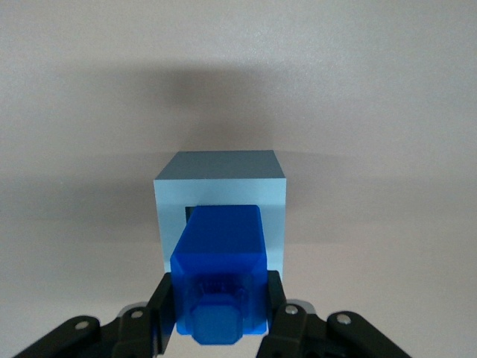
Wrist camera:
1. Give me the width of the bright-blue plastic block at (x=219, y=256), please. Give it in cm.
roughly 4.5cm
2. So how far away from us is the bright-blue plastic block at (x=219, y=256) in this picture (cm)?
roughly 13.7cm
